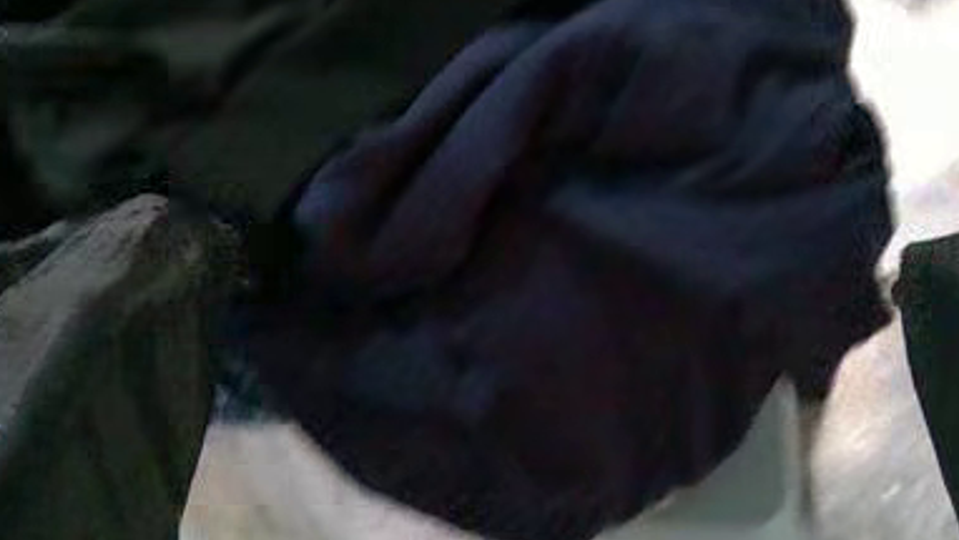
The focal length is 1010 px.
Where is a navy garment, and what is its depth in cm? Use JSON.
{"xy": [621, 222], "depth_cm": 32.5}
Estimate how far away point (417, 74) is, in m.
0.35
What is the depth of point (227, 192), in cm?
33.3
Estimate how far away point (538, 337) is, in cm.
33.0
